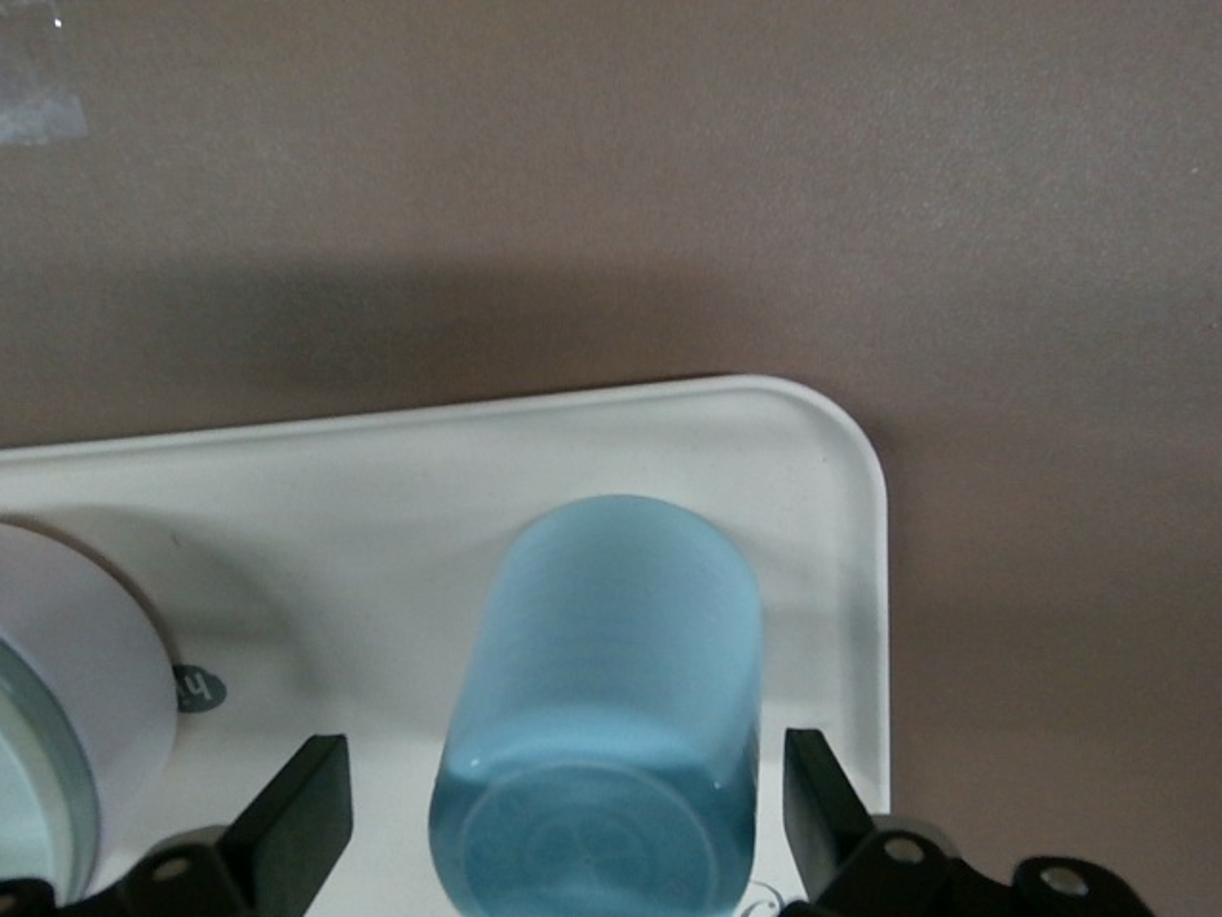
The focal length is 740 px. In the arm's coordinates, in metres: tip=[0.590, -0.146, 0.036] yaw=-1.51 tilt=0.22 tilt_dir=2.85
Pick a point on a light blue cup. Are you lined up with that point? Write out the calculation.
Light blue cup: at (596, 788)
Spot straight below the gripper: (570, 746)
Offset right in the image ≈ 0.012 m
Offset up in the image ≈ 0.024 m (measured in the arm's xy plane; from this camera angle, the point appears below the landing spot)
Image right, in the arm's axes = (cos(yaw), sin(yaw)) = (cos(-1.51), sin(-1.51)) = (0.061, -0.998)
Image up, in the arm's axes = (-sin(yaw), cos(yaw)) = (0.998, 0.061)
Move = offset right * image right + offset up * image up = 0.012 * (0.061, -0.998) + 0.024 * (0.998, 0.061) = (0.025, -0.011) m
New position = tip + move = (0.590, -0.146) + (0.025, -0.011) = (0.615, -0.157) m
Distance to move = sqrt(0.025^2 + (-0.011)^2) = 0.027 m
Lined up (within 0.02 m)? 0.027 >= 0.02, so no
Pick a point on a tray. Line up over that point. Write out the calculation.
Tray: at (312, 558)
Spot straight below the gripper: (570, 746)
Offset right in the image ≈ -0.076 m
Offset up in the image ≈ 0.026 m
Image right, in the arm's axes = (cos(yaw), sin(yaw)) = (cos(-1.51), sin(-1.51)) = (0.061, -0.998)
Image up, in the arm's axes = (-sin(yaw), cos(yaw)) = (0.998, 0.061)
Move = offset right * image right + offset up * image up = -0.076 * (0.061, -0.998) + 0.026 * (0.998, 0.061) = (0.021, 0.077) m
New position = tip + move = (0.590, -0.146) + (0.021, 0.077) = (0.611, -0.069) m
Distance to move = sqrt(0.021^2 + 0.077^2) = 0.080 m
Lined up before the move (within 0.02 m)? 0.080 >= 0.02, so no
